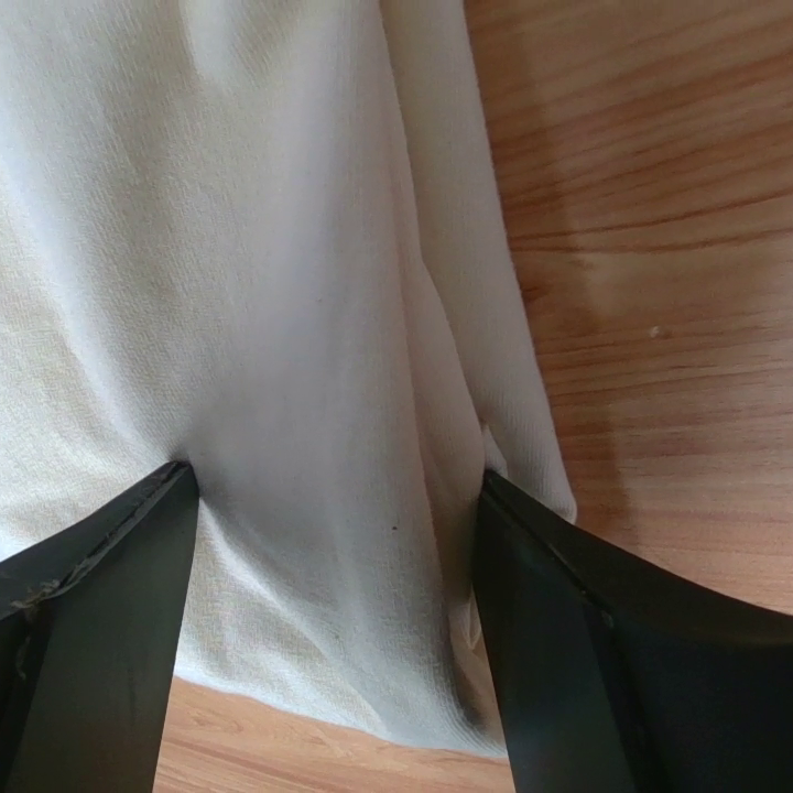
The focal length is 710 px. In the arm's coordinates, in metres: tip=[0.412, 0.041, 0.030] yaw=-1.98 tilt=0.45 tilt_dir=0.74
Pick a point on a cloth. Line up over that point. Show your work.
Cloth: pixel (87, 232)
Going straight down, the gripper lands at: (332, 476)
Offset right in the image: about -0.047 m
Offset up in the image: about 0.050 m
Image right, in the arm's axes = (cos(yaw), sin(yaw)) = (cos(-1.98), sin(-1.98)) = (-0.398, -0.917)
Image up, in the arm's axes = (-sin(yaw), cos(yaw)) = (0.917, -0.398)
Move = offset right * image right + offset up * image up = -0.047 * (-0.398, -0.917) + 0.050 * (0.917, -0.398) = (0.065, 0.023) m
Goal = tip + move = (0.412, 0.041) + (0.065, 0.023) = (0.477, 0.064) m
Distance to move = sqrt(0.065^2 + 0.023^2) = 0.069 m
Already lined up (within 0.02 m)? 0.069 >= 0.02, so no
